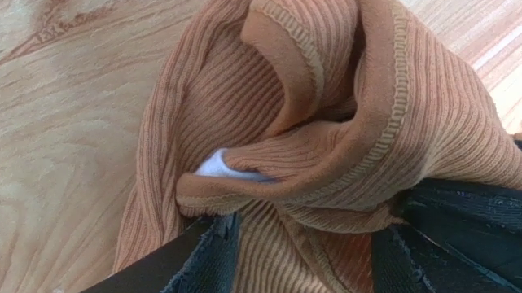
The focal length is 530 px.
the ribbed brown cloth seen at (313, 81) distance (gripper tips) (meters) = 0.051
